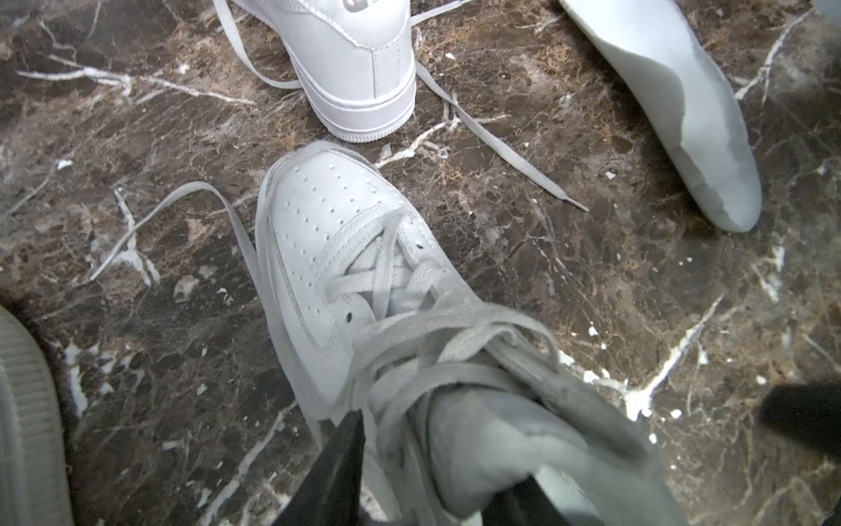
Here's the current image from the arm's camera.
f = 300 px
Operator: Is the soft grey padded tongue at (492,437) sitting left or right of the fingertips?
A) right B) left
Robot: A
